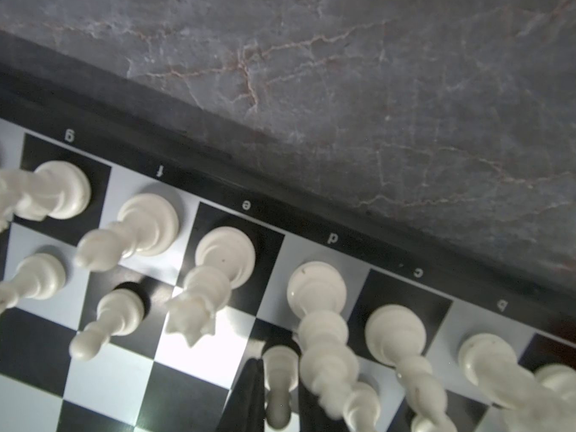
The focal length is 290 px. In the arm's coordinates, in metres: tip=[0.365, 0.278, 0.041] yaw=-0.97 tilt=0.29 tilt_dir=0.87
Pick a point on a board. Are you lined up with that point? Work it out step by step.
Board: at (30, 352)
Spot straight below the gripper: (276, 371)
Gap right in the picture ≈ -0.099 m
Gap up in the picture ≈ -0.007 m (as if seen from straight overhead; perspective puts the point's pixel above the landing spot)
Picture right, in the arm's axes = (cos(yaw), sin(yaw)) = (cos(-0.97), sin(-0.97)) = (0.565, -0.825)
Picture up, in the arm's axes = (-sin(yaw), cos(yaw)) = (0.825, 0.565)
Move = gap right × picture right + gap up × picture up = -0.099 × (0.565, -0.825) + (-0.007) × (0.825, 0.565) = (-0.062, 0.078) m
New position = tip + move = (0.365, 0.278) + (-0.062, 0.078) = (0.303, 0.356) m
Length of the move = √((-0.062)² + 0.078²) = 0.100 m
Lined up (within 0.02 m)? 0.100 ≥ 0.02, so no
